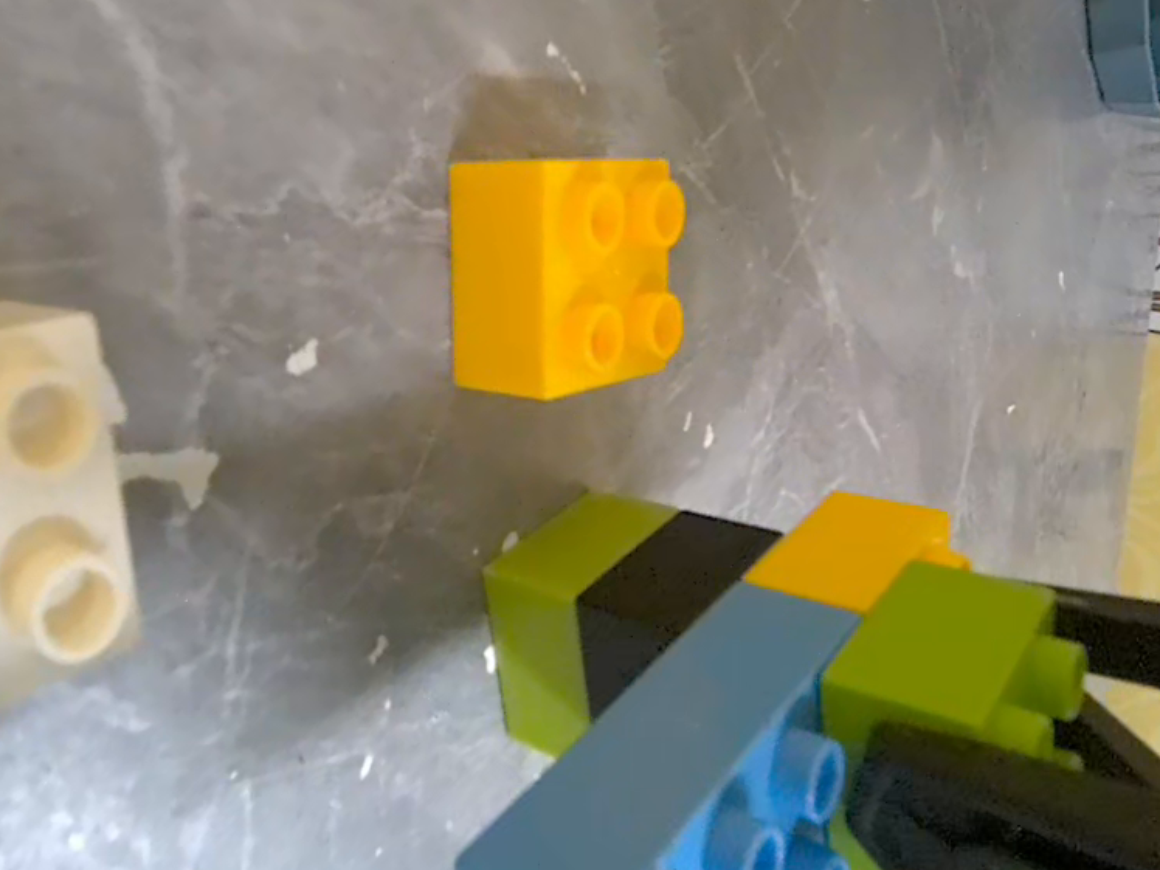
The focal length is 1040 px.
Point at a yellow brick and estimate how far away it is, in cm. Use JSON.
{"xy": [560, 227], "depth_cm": 14.4}
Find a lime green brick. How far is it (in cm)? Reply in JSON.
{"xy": [582, 543], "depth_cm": 17.4}
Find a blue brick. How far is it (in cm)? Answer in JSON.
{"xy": [664, 835], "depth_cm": 11.7}
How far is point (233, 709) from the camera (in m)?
0.14
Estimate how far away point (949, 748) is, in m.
0.12
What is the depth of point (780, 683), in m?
0.14
